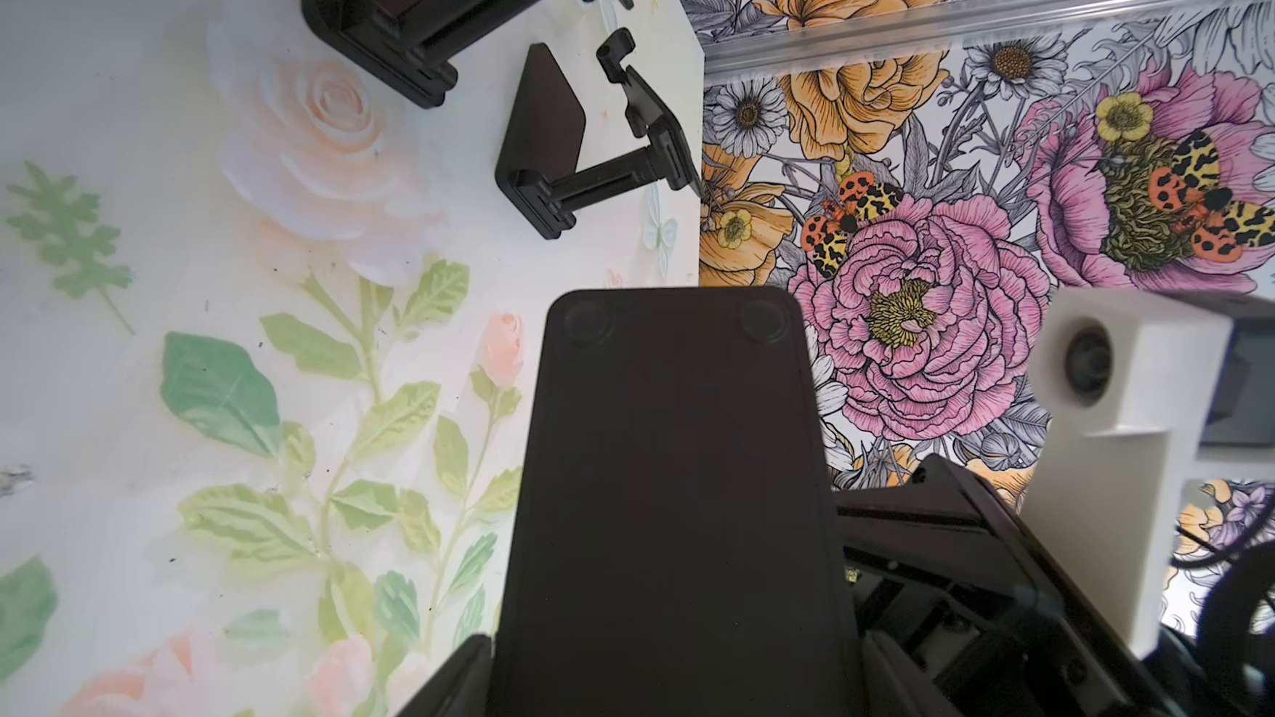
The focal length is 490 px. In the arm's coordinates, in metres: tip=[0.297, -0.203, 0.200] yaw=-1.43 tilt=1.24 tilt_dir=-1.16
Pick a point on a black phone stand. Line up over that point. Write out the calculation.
Black phone stand: pixel (399, 17)
Where the gripper would land: (683, 663)
Offset right in the picture ≈ 0.115 m (measured parallel to the ground, though from here the point appears left of the landing spot)
Offset up in the picture ≈ 0.178 m
Picture right, in the arm's axes = (cos(yaw), sin(yaw)) = (cos(-1.43), sin(-1.43)) = (0.140, -0.990)
Picture up, in the arm's axes = (-sin(yaw), cos(yaw)) = (0.990, 0.140)
Move = offset right × picture right + offset up × picture up = 0.115 × (0.140, -0.990) + 0.178 × (0.990, 0.140) = (0.192, -0.089) m
Target = tip + move = (0.297, -0.203) + (0.192, -0.089) = (0.489, -0.292) m
Distance to move = √(0.192² + (-0.089)²) = 0.212 m
Lined up before the move (within 0.02 m)? 0.212 ≥ 0.02, so no
